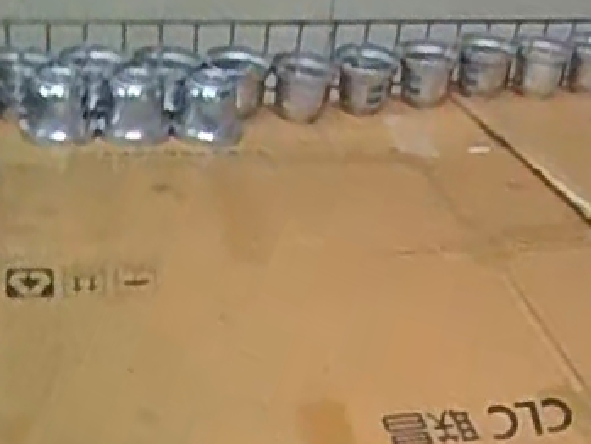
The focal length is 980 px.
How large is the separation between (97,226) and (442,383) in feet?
1.289

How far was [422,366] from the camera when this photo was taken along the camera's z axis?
89.1cm

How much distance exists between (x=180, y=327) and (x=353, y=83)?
55.0 cm

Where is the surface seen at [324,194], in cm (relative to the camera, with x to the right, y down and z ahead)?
(3.4, -3.3, 116.6)

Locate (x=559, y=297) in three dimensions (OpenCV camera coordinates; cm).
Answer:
(27.5, 7.8, 101.0)

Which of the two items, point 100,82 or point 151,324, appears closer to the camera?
point 151,324

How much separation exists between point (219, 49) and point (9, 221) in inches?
17.12

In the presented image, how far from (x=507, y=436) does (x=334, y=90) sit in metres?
0.642

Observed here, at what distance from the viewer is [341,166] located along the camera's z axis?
1248 millimetres

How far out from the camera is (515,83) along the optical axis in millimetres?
1392

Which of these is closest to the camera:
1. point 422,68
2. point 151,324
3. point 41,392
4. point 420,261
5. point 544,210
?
point 41,392

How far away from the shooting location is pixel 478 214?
114.6 cm

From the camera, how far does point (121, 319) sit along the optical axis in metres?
0.919

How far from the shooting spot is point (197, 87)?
49.54 inches

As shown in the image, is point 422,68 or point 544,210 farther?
point 422,68

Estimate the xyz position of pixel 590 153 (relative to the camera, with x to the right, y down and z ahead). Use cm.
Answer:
(37.8, -8.8, 124.3)

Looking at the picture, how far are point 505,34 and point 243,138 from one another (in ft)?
1.384

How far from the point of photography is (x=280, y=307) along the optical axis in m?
0.945

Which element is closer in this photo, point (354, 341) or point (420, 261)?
point (354, 341)

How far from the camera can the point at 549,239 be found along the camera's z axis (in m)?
1.116

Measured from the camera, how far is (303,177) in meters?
1.200

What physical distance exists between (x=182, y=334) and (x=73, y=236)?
189 mm

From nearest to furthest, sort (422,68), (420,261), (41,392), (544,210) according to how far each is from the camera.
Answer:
1. (41,392)
2. (420,261)
3. (544,210)
4. (422,68)
